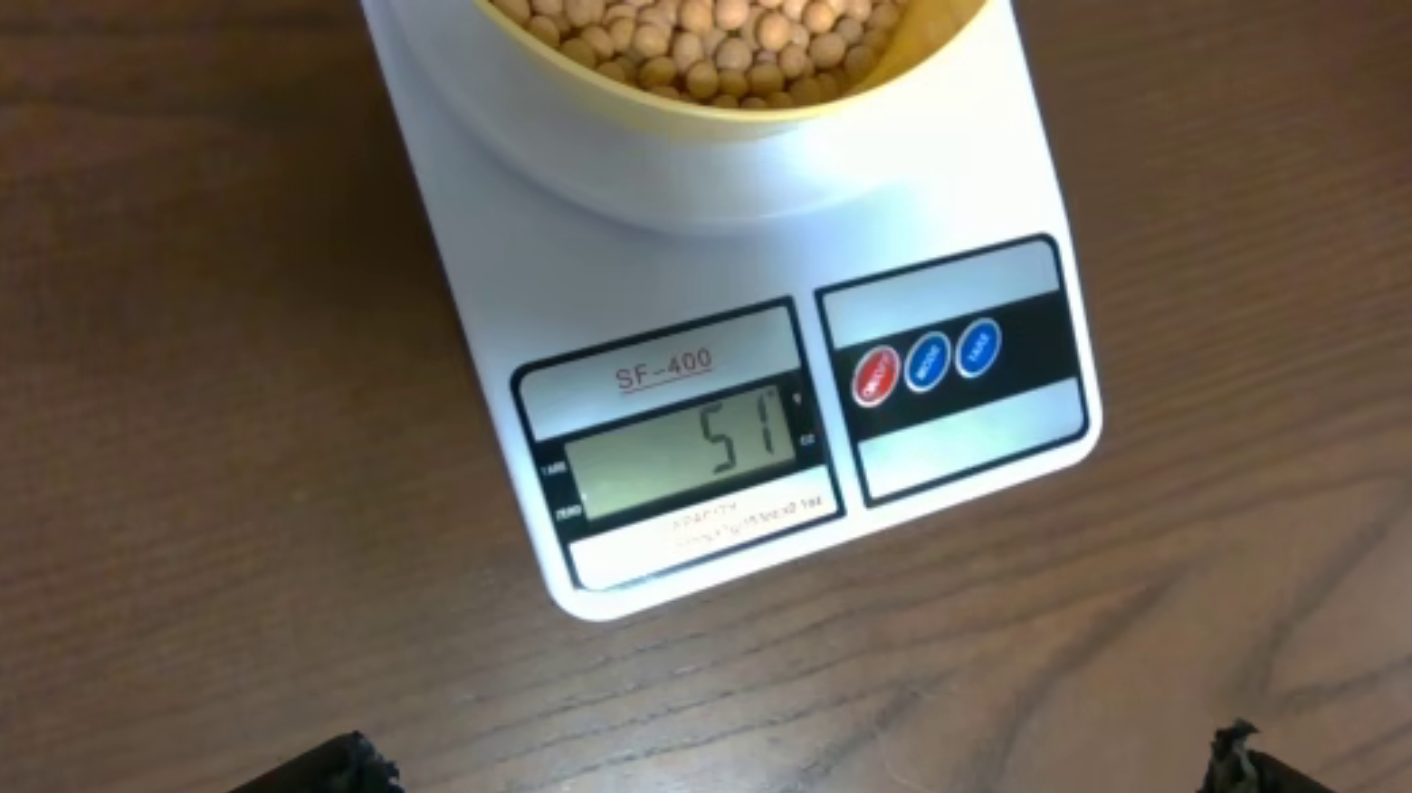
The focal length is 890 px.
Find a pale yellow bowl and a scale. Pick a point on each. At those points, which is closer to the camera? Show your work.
Pale yellow bowl: pixel (729, 120), depth ~ 14.5 cm
Scale: pixel (777, 324), depth ~ 21.0 cm
Comparison: 14.5 < 21.0
Closer to the camera: pale yellow bowl
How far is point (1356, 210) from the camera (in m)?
0.282
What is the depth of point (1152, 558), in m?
0.263
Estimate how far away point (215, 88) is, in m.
0.197
